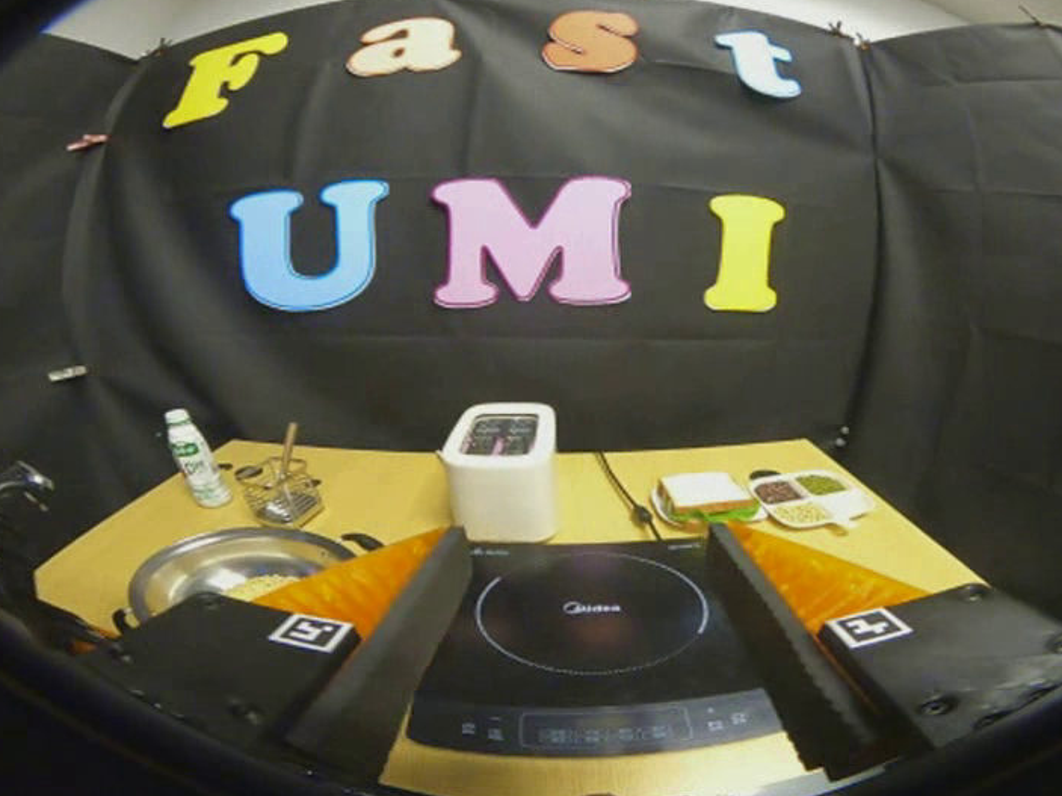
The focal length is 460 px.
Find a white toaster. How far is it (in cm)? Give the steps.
Position in the image: (499, 450)
Endpoints: (448, 475), (555, 471)
Apparent span = √((555 − 448)² + (475 − 471)²) = 107 px
True span ≈ 12.0 cm
Depth = focal length × true span ÷ apparent span = 460 × 12.0 ÷ 107 = 51.6 cm
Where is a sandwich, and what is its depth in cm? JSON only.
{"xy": [700, 496], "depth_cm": 57.6}
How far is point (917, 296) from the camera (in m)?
0.82
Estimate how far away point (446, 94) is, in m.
0.70
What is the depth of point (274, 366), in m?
0.81
